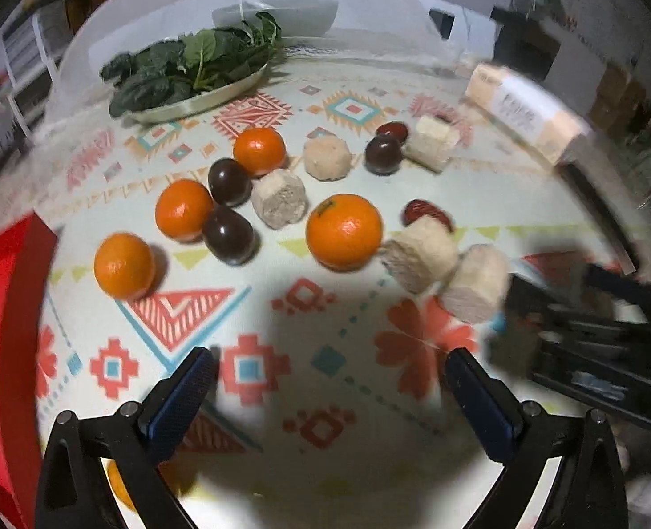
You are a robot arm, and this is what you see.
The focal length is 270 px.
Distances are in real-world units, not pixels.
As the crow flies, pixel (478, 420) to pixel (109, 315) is 18 centimetres.
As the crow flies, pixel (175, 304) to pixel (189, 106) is 18 centimetres.
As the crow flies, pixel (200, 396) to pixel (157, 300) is 6 centimetres.
